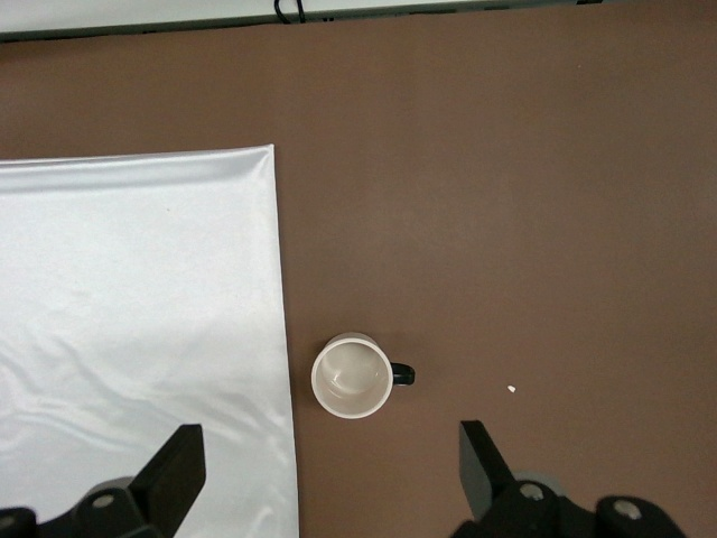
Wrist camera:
Question: How far must the jaws travel forward to reach the level of the cup located at (x=354, y=376), in cm?
Answer: 41.6

Question: If I wanted my jaws lined up with the cup located at (x=354, y=376), how far would I slide sideways, in cm? Positive means right.
Answer: +0.6

